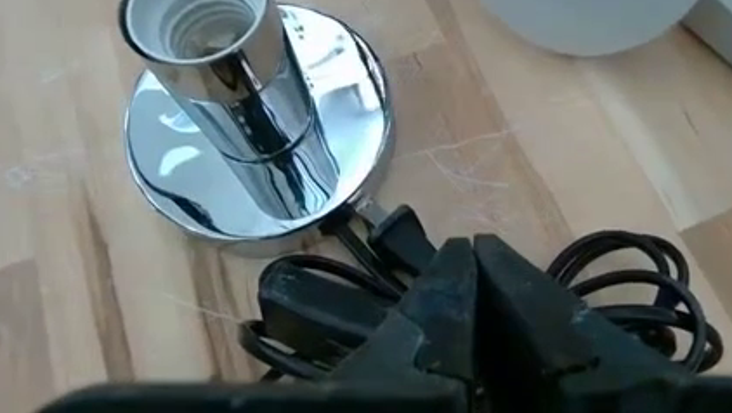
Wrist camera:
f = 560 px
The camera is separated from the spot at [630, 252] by 19.3 centimeters.
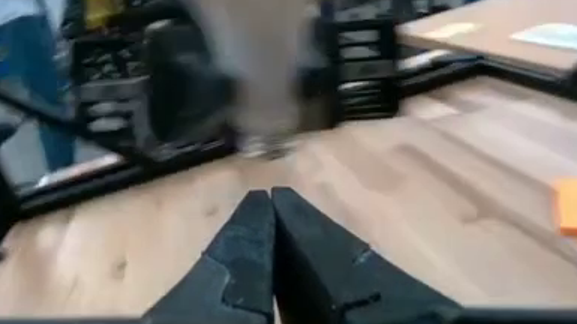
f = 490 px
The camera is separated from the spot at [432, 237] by 42.7 centimeters.
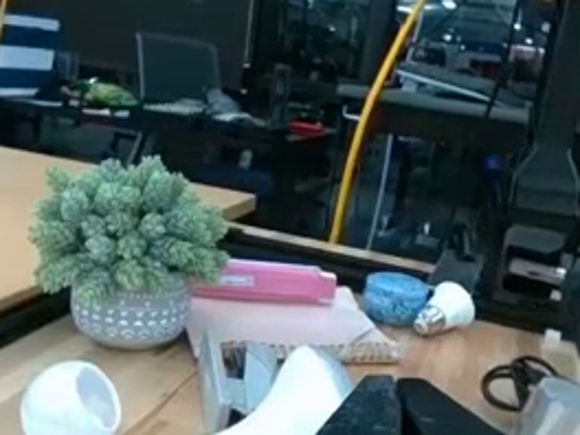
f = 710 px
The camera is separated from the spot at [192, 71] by 331.5 centimeters.
